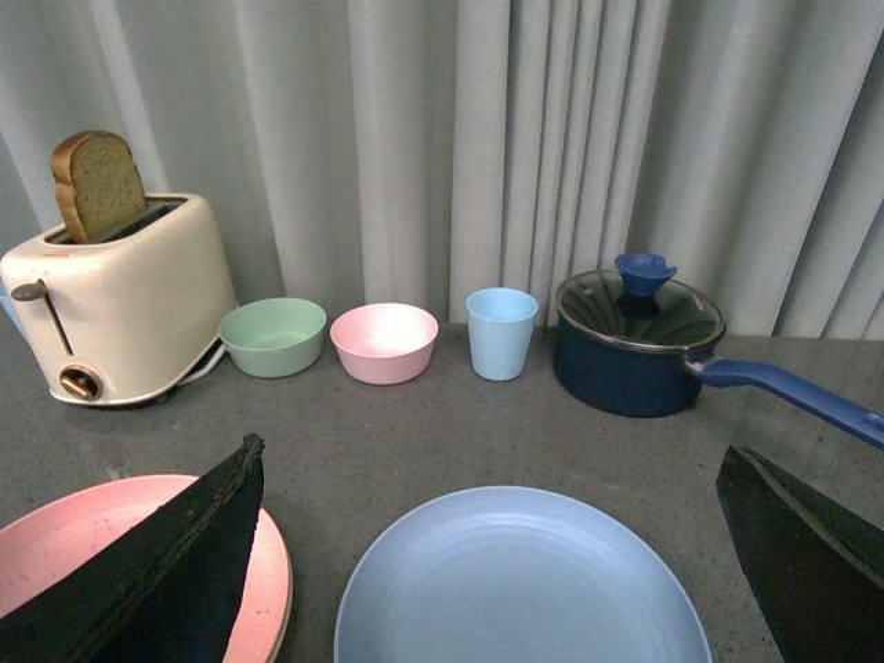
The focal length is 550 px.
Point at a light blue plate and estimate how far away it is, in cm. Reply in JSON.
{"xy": [518, 587], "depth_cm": 37.6}
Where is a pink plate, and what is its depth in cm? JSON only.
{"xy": [83, 540], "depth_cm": 39.1}
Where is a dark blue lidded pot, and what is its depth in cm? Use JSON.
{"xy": [640, 340], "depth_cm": 50.2}
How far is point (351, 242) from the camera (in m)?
0.68
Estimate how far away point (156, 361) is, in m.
0.54
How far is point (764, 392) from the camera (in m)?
0.57
